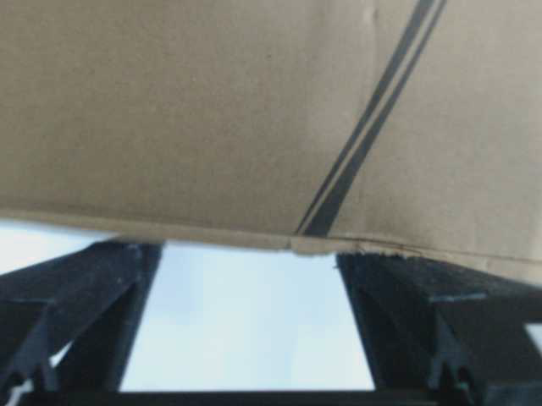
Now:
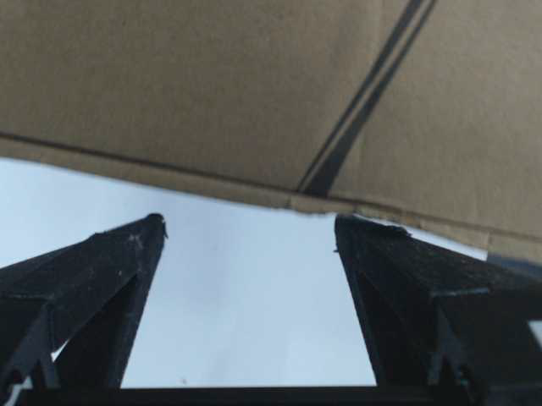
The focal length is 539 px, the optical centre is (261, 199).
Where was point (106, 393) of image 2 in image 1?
on the gripper
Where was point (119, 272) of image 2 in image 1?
on the gripper
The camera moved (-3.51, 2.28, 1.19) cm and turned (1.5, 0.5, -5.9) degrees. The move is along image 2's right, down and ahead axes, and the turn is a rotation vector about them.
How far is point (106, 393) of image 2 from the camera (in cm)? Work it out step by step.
Same point in image 1: it moves with the camera, so can't triangulate
Estimated depth ~ 8.0 cm
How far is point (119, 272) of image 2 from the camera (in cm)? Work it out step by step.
Same point in image 1: it moves with the camera, so can't triangulate
Estimated depth ~ 12.0 cm
